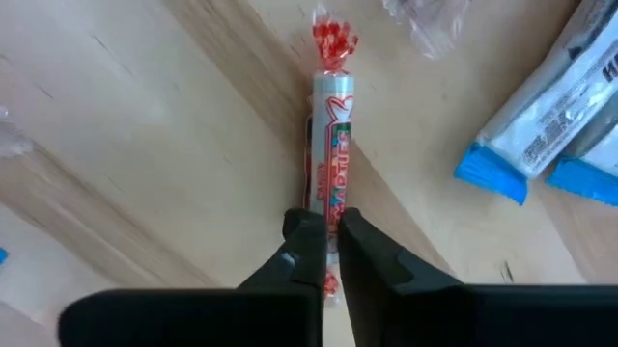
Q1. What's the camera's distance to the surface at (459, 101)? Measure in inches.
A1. 4.1 in.

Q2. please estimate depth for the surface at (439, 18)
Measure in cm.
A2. Roughly 9.4 cm.

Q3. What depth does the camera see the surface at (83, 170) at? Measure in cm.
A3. The surface at (83, 170) sits about 9.6 cm away.

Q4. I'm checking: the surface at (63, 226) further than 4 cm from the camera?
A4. Yes.

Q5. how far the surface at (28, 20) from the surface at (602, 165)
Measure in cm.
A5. It comes to 17.9 cm.

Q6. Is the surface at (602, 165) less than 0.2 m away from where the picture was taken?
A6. Yes.

